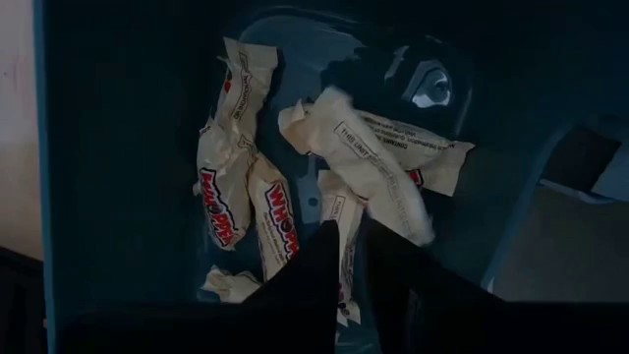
Check whether the point at [98, 68] lies at a greater depth than the point at [33, 110]. True or false?

False.

Which is at a greater distance from the camera, the point at [272, 172] or the dark blue bin @ [118, 147]?

The point at [272, 172].

How far away does the point at [207, 230] sit from the point where this was shot?

17 cm.

How far away from the viewer does the point at [95, 69] sit?

9 cm.

camera to the point at [254, 77] distance pls

14 cm.

